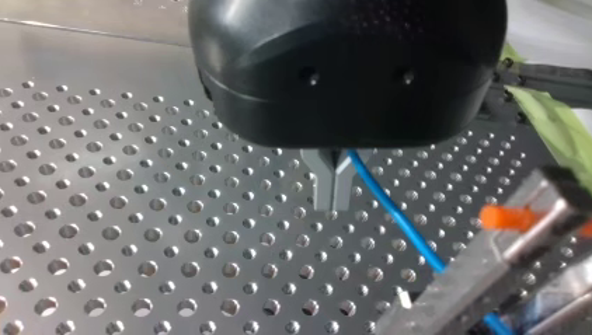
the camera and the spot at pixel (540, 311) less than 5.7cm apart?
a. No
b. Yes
a
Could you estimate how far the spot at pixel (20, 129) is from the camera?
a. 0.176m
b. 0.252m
b
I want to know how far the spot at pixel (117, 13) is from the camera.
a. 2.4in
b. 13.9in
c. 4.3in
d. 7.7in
b
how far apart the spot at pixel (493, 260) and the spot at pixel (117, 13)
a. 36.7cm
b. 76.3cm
a
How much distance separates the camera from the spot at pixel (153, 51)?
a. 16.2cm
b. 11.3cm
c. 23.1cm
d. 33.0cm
d
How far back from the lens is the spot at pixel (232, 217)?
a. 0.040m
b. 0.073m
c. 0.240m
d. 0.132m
c
